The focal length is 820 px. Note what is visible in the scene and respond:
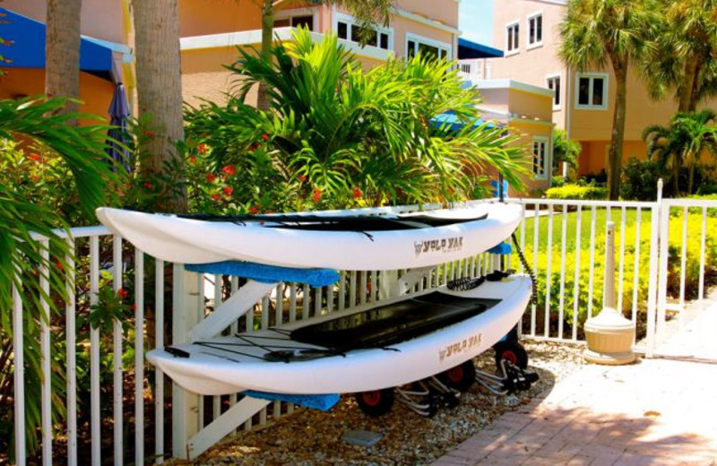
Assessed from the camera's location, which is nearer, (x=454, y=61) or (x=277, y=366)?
(x=277, y=366)

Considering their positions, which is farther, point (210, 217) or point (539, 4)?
point (539, 4)

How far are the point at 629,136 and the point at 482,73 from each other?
9559mm

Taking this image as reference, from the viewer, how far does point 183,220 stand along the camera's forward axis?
3.82 m

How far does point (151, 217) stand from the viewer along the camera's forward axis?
3.74 meters

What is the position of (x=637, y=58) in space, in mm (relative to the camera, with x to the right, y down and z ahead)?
(10940, -6831, 32188)

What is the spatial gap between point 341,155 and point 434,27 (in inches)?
885

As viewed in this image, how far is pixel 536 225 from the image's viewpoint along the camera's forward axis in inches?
311

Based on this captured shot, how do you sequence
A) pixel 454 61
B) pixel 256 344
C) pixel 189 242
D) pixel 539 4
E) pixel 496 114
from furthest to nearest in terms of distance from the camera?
1. pixel 539 4
2. pixel 496 114
3. pixel 454 61
4. pixel 256 344
5. pixel 189 242

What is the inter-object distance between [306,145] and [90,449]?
108 inches

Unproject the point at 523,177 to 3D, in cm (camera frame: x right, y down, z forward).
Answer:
(549, -183, 2728)

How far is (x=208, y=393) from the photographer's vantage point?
411 centimetres

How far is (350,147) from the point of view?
6566 millimetres

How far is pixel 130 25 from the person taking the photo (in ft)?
58.8

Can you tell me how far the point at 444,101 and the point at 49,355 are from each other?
4526 millimetres

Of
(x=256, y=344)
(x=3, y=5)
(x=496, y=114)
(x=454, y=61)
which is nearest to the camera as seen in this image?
(x=256, y=344)

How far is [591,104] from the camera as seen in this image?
131 feet

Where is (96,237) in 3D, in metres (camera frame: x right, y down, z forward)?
(-1.26, 0.02, 3.94)

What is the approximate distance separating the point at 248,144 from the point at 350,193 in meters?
0.85

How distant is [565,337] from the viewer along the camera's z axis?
829 centimetres

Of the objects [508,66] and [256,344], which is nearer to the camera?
[256,344]

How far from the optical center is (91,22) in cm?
1414

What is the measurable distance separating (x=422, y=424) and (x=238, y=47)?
3.38 meters
